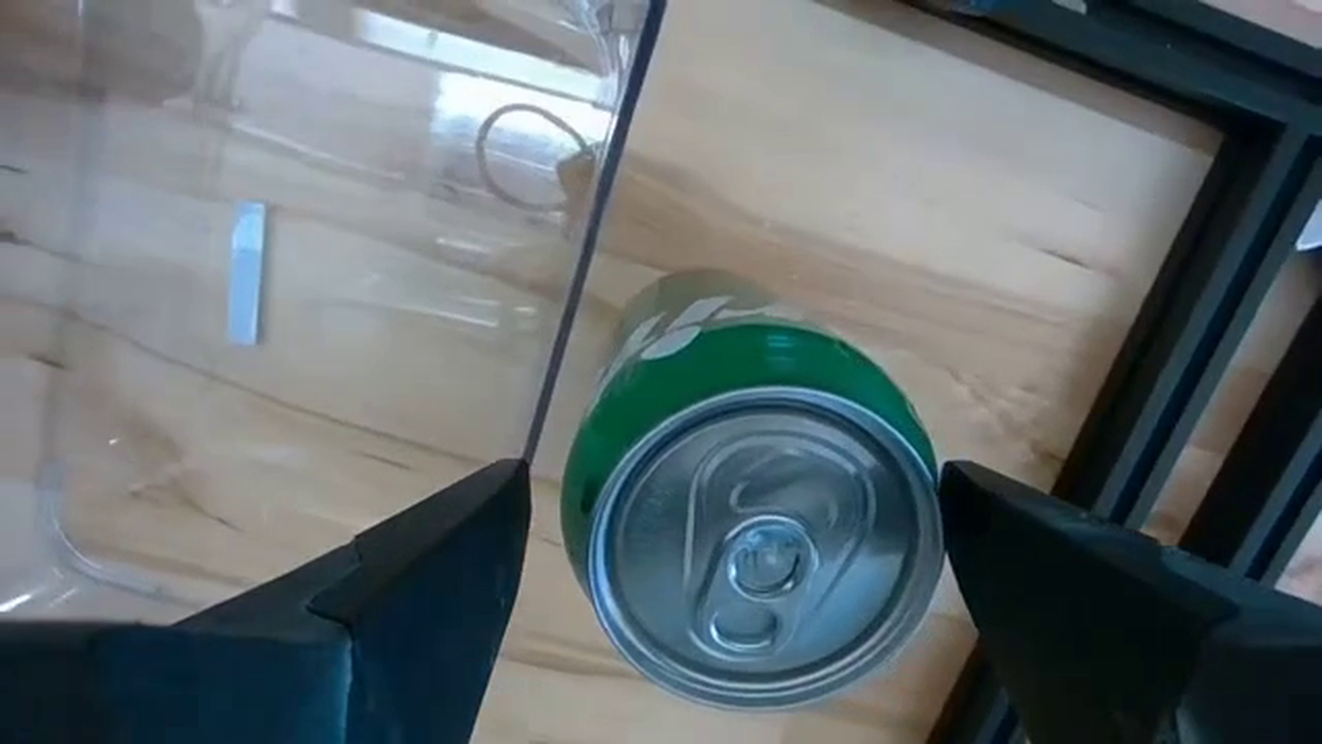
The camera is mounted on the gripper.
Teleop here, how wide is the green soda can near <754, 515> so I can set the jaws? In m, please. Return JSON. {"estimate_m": 0.063}
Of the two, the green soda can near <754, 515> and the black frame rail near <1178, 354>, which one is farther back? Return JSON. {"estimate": "black frame rail"}
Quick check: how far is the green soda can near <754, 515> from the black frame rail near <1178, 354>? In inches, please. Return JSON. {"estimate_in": 7.1}
